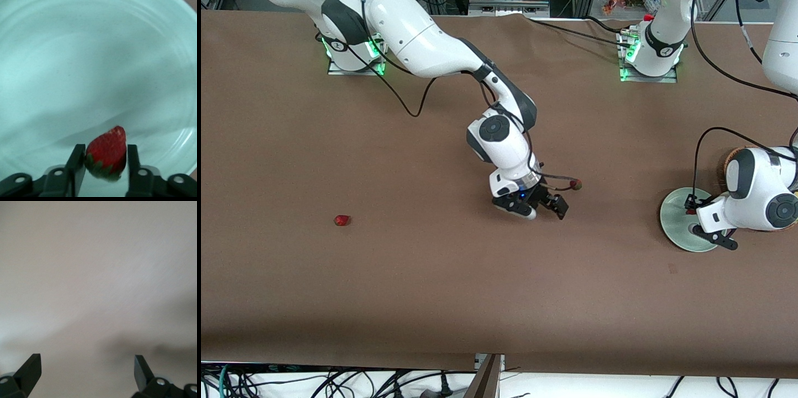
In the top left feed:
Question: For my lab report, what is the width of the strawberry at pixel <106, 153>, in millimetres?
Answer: 28 mm

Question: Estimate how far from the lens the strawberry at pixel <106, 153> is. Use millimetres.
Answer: 140 mm

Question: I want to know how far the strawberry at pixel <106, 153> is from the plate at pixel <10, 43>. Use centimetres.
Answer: 9.7 cm

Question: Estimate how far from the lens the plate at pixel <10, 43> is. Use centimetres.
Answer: 13.5 cm

